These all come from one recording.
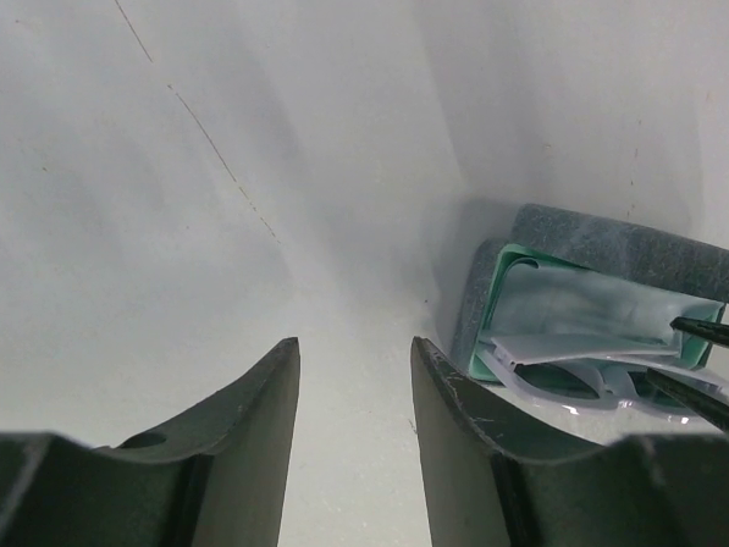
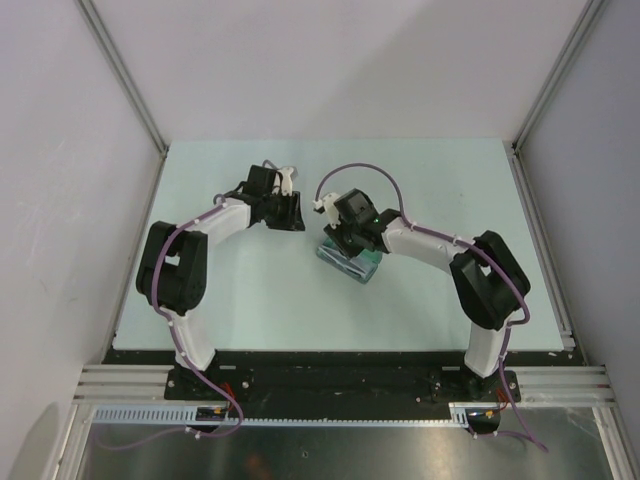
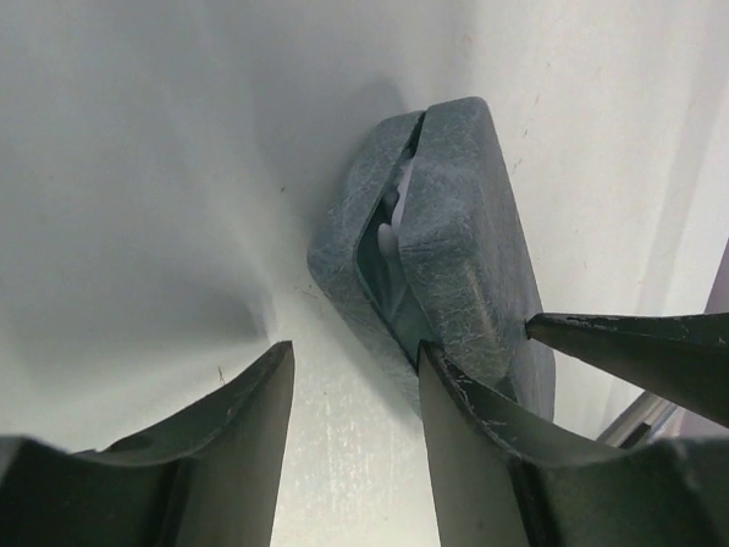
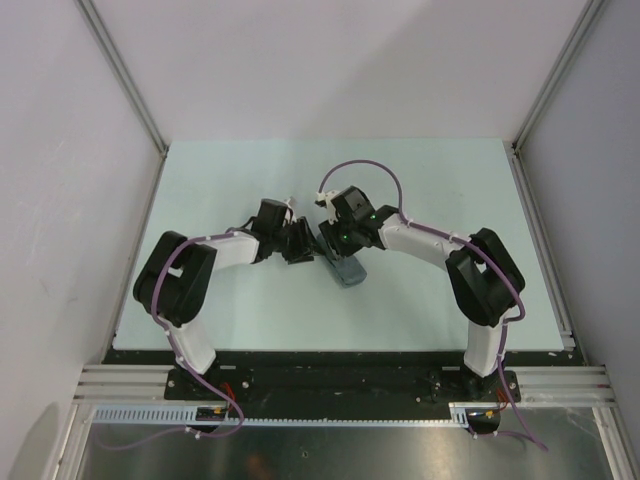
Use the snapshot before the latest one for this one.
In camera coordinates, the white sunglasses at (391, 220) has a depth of 5.0 in.
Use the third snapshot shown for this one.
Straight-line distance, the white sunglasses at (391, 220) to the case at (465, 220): 0.9 in.
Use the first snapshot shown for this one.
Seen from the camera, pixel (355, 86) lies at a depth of 7.2 in.
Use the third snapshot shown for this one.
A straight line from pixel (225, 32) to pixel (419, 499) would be 9.1 in long.
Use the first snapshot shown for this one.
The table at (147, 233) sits 6.5 in from the camera.
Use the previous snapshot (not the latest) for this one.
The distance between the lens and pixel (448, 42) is 6.4 in.
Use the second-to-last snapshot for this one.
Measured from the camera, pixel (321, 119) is 5.4 in away.
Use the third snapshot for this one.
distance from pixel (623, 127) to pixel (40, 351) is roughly 11.7 in
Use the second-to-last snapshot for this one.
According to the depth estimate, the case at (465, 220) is 4.4 in from the camera.
